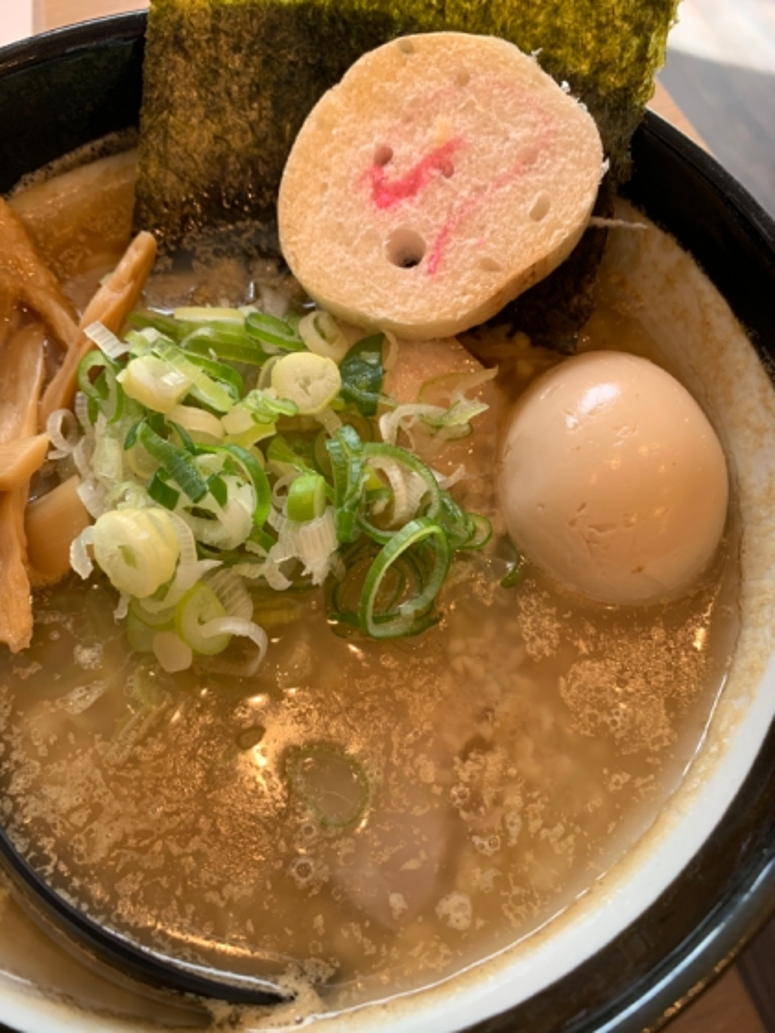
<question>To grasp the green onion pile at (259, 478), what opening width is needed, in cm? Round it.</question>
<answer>7 centimeters or so.</answer>
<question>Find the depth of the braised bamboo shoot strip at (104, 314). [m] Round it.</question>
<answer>I'd estimate 0.28 meters.</answer>
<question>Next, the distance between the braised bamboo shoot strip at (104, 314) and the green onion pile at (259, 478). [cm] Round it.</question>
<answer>Around 6 centimeters, point to point.</answer>
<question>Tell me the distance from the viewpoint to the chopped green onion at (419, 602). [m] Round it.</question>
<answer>Approximately 0.26 meters.</answer>
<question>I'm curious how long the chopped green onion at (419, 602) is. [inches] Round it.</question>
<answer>1 inch, roughly.</answer>
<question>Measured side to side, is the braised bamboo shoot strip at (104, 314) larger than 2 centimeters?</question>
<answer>no</answer>
